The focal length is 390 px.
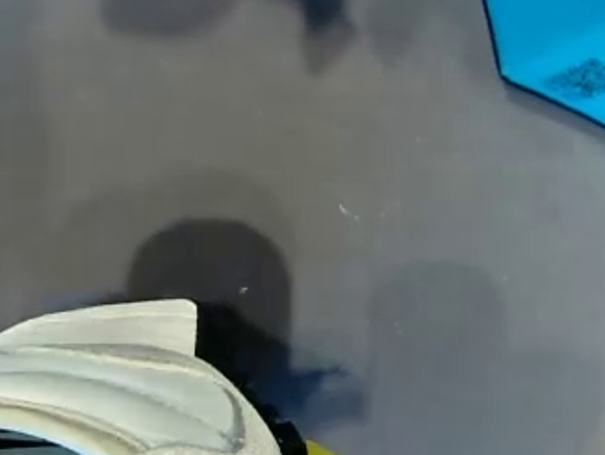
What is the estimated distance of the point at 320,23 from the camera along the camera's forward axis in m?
0.182

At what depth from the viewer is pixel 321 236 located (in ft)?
0.568

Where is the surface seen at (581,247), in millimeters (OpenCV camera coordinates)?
(184, 4, 211)

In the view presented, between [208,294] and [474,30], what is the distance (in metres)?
0.215

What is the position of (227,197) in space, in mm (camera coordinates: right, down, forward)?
(-32, -13, 165)

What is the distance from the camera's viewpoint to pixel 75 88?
154 mm

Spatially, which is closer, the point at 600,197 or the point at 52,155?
the point at 52,155

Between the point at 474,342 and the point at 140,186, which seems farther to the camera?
the point at 474,342

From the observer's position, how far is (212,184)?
0.540 ft

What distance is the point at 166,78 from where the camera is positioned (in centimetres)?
16.4

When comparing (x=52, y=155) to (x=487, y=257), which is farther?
(x=487, y=257)

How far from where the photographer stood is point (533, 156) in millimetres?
205

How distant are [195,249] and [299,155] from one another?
0.202 feet

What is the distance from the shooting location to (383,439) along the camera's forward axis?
0.173 meters

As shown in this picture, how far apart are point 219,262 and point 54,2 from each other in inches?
6.73

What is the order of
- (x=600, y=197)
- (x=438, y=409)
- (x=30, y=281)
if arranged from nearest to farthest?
(x=30, y=281), (x=438, y=409), (x=600, y=197)

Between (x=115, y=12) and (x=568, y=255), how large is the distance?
0.953 feet

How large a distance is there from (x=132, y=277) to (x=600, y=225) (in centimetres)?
29.0

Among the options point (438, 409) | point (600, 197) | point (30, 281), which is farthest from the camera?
point (600, 197)

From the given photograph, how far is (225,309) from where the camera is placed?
162 mm

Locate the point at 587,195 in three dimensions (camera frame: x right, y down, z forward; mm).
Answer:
(193, -31, 216)

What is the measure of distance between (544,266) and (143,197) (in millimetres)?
219

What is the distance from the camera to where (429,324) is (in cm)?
18.2
